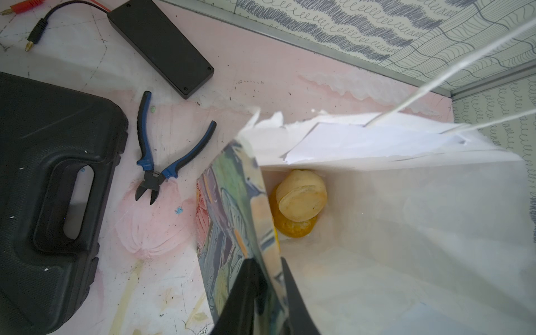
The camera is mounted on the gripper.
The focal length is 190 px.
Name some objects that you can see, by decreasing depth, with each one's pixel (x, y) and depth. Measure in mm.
1. yellow round object: [291, 228], 290 mm
2. black rectangular battery pack: [141, 23], 278 mm
3. beige round object: [302, 194], 262 mm
4. blue handled cutting pliers: [152, 180], 262 mm

